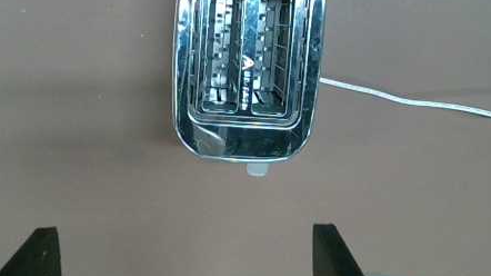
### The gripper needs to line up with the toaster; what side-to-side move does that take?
Right 48 mm

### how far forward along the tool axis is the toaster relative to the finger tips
292 mm

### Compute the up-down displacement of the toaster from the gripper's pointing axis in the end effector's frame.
Up 63 mm

